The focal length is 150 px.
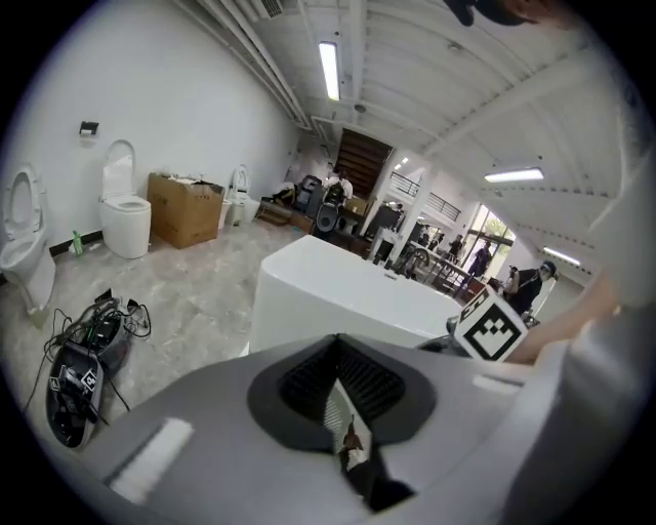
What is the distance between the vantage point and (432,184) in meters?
2.92

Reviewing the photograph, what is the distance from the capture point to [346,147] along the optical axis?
3.49 metres

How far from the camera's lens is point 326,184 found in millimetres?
2415

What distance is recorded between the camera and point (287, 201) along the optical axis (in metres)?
4.08

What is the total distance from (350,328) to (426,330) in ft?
1.12

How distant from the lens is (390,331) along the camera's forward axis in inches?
21.33

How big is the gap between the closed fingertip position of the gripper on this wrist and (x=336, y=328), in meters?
0.50

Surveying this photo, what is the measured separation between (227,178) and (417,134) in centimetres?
366.7

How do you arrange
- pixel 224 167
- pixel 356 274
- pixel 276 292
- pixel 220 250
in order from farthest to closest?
pixel 224 167, pixel 220 250, pixel 356 274, pixel 276 292

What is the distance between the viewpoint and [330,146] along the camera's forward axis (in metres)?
4.21

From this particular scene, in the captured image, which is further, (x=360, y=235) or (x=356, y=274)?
(x=360, y=235)

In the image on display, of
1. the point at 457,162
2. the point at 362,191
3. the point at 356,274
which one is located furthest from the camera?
the point at 362,191

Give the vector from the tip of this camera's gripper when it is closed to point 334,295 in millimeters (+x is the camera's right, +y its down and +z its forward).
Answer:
(4, 77, 459)

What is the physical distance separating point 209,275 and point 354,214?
2.69 metres

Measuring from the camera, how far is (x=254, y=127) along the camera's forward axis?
6.887 ft

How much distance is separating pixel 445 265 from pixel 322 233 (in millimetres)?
3313

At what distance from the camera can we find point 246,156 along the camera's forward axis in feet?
7.64

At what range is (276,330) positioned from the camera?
628 millimetres

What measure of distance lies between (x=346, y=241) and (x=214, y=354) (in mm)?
3146

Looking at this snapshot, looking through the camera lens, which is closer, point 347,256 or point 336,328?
point 336,328

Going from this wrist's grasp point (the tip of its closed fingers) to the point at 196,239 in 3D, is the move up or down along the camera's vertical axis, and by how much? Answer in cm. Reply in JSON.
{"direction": "up", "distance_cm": 28.5}

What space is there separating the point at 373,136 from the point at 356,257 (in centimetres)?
327.0

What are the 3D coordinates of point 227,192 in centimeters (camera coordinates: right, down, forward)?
(-185.6, -123.0, 231.2)

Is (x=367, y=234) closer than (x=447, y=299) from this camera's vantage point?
No

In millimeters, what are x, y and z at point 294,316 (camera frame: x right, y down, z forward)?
(-144, 218, 580)

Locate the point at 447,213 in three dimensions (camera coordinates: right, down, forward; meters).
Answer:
(6.465, -2.648, 7.236)

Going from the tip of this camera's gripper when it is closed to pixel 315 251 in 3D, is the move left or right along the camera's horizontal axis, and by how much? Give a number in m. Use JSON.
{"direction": "left", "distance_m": 0.107}
